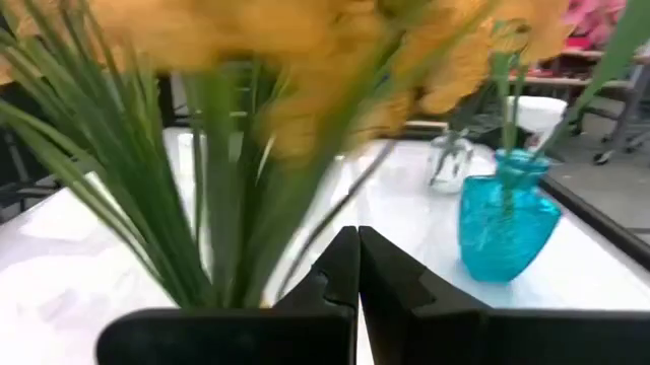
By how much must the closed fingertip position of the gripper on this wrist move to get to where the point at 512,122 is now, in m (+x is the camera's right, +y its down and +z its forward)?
(0.154, -0.074, 0.180)

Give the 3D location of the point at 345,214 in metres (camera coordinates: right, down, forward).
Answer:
(0.025, 0.040, 0.432)

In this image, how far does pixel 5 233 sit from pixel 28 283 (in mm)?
110

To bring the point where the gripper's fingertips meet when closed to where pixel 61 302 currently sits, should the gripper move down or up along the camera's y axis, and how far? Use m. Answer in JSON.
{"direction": "down", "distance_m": 0.081}

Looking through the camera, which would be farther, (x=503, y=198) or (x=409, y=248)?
(x=409, y=248)

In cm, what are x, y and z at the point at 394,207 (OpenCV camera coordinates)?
(9.4, 3.2, 45.5)

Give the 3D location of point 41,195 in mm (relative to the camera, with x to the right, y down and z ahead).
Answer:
(-378, 14, 430)

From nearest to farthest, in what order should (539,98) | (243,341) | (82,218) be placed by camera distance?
(243,341)
(82,218)
(539,98)

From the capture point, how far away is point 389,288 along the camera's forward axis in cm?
6.9

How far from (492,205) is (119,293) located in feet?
1.127

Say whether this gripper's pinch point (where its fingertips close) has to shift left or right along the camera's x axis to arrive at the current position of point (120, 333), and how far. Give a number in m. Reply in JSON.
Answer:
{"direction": "left", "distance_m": 0.033}

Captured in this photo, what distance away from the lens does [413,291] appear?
0.064m

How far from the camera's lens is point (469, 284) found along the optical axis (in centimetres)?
32.2

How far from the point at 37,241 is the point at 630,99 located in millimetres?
4153

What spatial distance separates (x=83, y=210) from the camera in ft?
1.325

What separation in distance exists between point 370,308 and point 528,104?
307.8 cm

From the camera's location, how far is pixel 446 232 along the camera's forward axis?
15.92 inches

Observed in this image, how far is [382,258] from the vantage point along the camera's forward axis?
81 millimetres

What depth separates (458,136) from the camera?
0.474 meters

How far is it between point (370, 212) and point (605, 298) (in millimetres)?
256

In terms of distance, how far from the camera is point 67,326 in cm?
25.3

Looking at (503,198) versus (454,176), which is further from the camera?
(454,176)

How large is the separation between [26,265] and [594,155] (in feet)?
13.983

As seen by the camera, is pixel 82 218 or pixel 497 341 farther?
pixel 82 218

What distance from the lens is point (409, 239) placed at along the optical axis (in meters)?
0.387

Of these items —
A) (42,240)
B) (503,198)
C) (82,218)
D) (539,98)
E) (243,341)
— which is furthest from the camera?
(539,98)

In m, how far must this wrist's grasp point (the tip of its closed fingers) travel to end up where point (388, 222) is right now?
0.319
